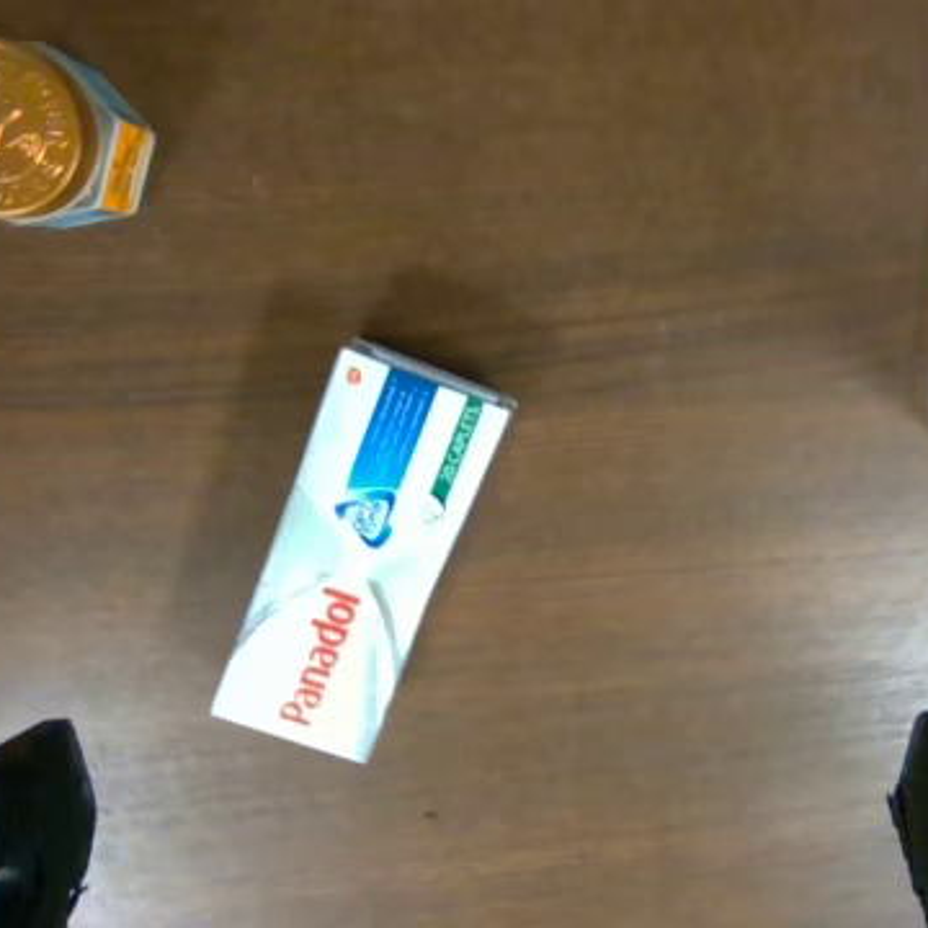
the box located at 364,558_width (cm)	4.8
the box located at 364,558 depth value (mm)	241
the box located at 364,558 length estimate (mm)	122
